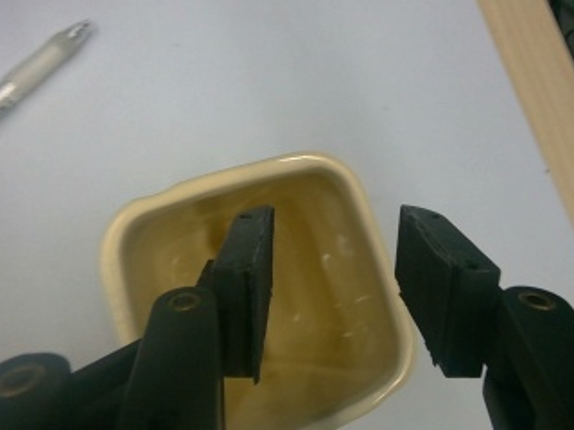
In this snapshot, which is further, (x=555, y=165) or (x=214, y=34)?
(x=555, y=165)

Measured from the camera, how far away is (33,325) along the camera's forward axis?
197mm

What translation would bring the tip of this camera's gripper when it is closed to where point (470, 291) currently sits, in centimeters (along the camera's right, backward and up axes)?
(2.2, 4.0, -0.8)

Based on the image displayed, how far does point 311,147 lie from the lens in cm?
24.4

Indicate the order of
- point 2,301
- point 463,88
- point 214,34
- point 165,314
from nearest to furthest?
point 165,314
point 2,301
point 214,34
point 463,88

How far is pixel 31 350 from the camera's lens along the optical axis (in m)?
0.195

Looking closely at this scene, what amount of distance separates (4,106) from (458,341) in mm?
241

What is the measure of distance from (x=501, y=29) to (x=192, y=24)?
0.250 meters

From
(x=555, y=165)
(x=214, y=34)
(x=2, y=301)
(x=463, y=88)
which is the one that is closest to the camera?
(x=2, y=301)

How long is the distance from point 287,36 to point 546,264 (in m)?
0.237

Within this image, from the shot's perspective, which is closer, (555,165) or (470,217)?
(470,217)

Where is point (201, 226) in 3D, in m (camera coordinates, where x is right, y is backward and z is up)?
(-0.044, -0.204, -0.006)

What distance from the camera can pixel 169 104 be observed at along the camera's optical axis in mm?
229

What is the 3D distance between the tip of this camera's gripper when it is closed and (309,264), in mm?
100

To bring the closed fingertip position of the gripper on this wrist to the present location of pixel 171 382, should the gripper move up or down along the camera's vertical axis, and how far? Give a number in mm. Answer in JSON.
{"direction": "down", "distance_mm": 16}

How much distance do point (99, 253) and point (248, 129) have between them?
108 mm

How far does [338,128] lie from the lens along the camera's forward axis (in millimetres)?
250

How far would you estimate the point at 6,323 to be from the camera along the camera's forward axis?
0.194 meters

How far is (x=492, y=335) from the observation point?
2.87 inches

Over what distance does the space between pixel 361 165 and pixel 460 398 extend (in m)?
0.159

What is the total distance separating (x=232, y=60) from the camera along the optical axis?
24.2 cm

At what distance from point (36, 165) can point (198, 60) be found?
10.7 centimetres

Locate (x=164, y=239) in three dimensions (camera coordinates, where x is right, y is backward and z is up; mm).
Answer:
(-61, -197, -12)

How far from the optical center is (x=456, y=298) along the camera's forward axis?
2.89 inches

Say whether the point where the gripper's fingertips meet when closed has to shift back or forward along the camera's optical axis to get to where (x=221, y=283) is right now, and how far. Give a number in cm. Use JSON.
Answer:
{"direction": "back", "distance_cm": 3.8}

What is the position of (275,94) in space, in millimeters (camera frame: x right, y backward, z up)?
(-7, -244, 76)

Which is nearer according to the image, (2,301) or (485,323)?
(485,323)
